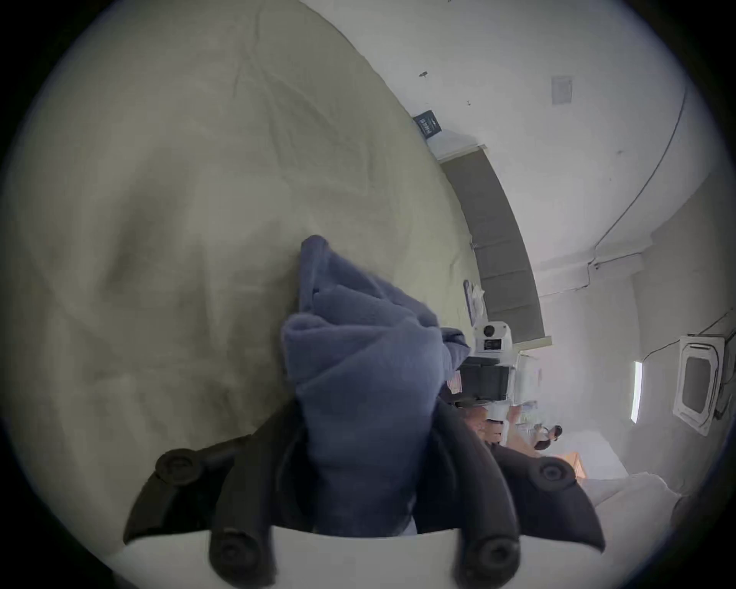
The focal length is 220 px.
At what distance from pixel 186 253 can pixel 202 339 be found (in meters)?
0.038

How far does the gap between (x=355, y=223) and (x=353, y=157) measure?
0.092 m

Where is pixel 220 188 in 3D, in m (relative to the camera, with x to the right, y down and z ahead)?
(-0.075, -0.055, 0.086)

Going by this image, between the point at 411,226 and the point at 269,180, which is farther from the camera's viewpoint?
the point at 411,226

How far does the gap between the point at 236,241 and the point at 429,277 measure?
31.3 centimetres

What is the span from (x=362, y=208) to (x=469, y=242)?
0.889 metres

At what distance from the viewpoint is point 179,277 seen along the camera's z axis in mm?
68

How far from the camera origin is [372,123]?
0.964 ft

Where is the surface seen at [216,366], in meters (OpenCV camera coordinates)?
(-0.065, 0.030, 0.075)

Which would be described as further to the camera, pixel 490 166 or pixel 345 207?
pixel 490 166

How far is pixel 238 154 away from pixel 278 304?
0.092m

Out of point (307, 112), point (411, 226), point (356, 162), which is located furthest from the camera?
point (411, 226)

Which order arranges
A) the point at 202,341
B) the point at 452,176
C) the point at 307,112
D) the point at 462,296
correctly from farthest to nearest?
the point at 452,176
the point at 462,296
the point at 307,112
the point at 202,341

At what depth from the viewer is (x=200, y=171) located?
0.076 metres

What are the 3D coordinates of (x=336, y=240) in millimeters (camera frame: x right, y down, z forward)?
(-24, -42, 161)

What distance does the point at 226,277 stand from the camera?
87mm

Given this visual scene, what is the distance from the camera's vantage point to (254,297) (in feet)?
0.321

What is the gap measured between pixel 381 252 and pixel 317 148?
12.0 centimetres

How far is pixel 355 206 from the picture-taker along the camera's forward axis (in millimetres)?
195

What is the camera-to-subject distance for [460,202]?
105.7cm

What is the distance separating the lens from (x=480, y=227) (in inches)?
38.88

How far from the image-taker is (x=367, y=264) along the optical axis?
192 mm

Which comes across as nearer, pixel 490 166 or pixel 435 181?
pixel 435 181
